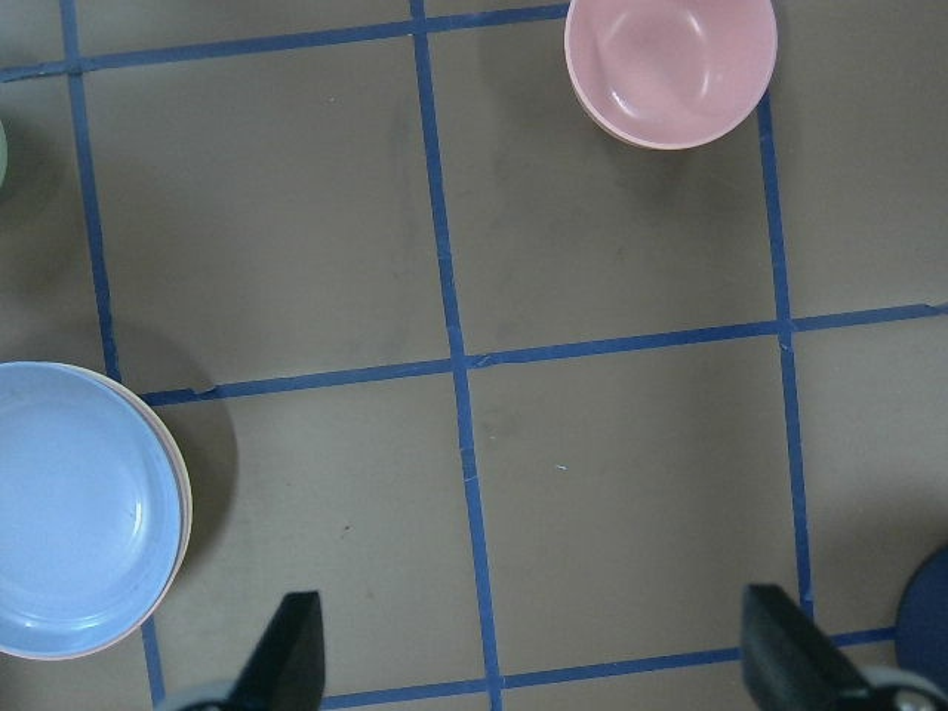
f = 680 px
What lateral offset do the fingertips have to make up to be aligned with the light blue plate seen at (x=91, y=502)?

11.4 inches left

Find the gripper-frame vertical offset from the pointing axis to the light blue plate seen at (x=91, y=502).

3.0 inches down

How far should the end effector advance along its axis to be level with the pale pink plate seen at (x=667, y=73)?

approximately 13.5 inches

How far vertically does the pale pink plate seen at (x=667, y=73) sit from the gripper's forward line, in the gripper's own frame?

8.9 inches up

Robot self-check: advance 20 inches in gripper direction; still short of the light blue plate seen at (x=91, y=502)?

no

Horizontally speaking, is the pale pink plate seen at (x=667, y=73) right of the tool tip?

yes

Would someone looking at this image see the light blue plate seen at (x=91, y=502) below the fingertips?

no

